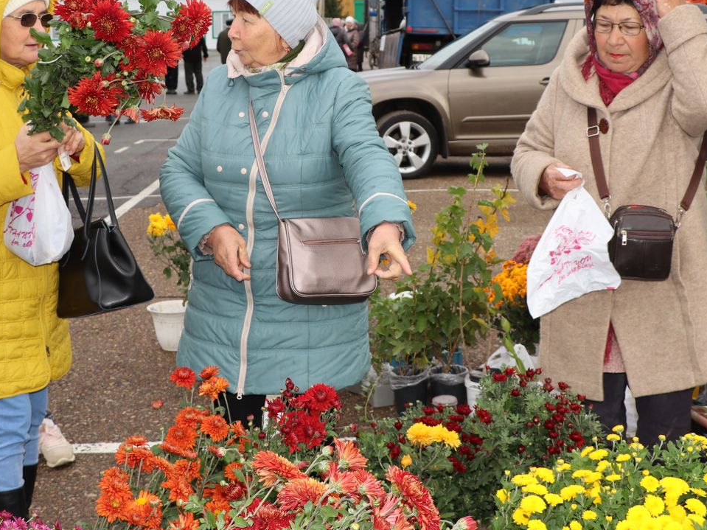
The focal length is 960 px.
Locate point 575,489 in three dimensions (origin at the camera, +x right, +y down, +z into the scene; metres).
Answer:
(0.51, 0.52, 2.22)

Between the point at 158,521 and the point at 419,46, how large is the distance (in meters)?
15.8

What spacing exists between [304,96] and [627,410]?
74.4 inches

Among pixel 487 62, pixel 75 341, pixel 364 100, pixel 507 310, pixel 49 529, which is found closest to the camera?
pixel 49 529

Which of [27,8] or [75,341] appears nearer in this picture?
[27,8]

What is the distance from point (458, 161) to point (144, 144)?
5947 millimetres

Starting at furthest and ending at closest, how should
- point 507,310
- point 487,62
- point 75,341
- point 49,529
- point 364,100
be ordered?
point 487,62, point 75,341, point 507,310, point 364,100, point 49,529

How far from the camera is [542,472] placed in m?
2.31

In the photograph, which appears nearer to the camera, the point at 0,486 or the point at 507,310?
the point at 0,486

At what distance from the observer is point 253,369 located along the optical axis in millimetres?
2836

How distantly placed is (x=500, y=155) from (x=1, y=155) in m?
10.0

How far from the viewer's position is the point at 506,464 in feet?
8.99

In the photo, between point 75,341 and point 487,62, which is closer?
point 75,341

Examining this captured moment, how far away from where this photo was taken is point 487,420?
2.87 m

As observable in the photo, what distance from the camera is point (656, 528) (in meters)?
2.04

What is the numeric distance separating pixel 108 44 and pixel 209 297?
33.7 inches

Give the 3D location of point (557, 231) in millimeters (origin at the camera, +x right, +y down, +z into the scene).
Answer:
(635, -104, 2978)

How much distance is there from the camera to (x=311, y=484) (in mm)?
1858

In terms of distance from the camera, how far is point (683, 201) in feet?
9.99

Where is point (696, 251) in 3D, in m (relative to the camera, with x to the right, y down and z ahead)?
(1.10, -0.04, 3.07)

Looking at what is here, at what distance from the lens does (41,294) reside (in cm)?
297

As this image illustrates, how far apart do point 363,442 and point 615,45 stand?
1439 millimetres

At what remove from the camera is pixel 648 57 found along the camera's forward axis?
2.98m
